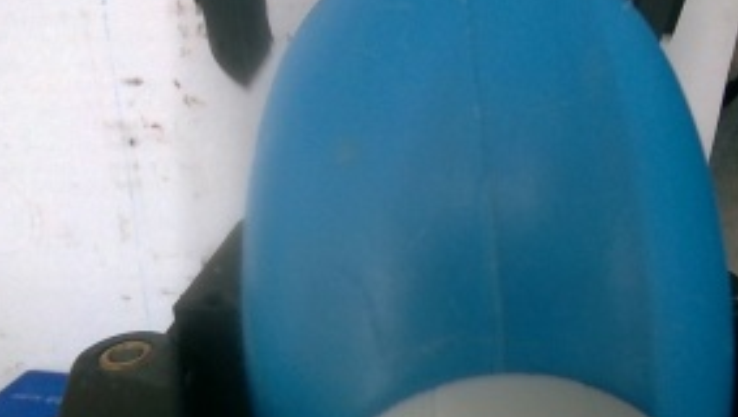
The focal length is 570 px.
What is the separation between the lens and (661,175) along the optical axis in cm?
6.6

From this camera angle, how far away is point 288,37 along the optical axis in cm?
27.7

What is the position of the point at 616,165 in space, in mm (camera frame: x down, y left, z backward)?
(-5, -29, -66)

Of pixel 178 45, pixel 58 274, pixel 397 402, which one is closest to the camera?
pixel 397 402

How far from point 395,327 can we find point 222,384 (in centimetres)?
3.1

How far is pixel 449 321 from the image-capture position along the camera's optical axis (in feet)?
0.208

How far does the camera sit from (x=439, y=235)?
66mm

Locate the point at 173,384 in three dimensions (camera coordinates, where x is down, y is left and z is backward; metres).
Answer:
(0.021, 0.023, -0.068)

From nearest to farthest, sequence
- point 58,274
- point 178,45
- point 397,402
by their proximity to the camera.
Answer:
point 397,402
point 178,45
point 58,274

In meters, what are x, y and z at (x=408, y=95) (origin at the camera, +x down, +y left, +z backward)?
(-0.014, -0.005, -0.070)

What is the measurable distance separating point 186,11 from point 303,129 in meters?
0.238

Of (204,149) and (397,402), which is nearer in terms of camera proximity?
(397,402)

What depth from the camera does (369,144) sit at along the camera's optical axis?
7.0 cm

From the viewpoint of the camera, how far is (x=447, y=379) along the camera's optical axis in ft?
0.204

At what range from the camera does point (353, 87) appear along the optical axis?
0.072 m

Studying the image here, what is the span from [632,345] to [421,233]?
27 mm

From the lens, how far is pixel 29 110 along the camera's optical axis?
30.8cm

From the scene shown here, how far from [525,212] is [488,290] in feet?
0.033

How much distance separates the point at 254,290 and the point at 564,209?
0.132 feet

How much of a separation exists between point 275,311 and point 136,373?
19 millimetres

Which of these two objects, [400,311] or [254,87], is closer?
[400,311]

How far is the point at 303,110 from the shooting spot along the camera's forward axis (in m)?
0.074
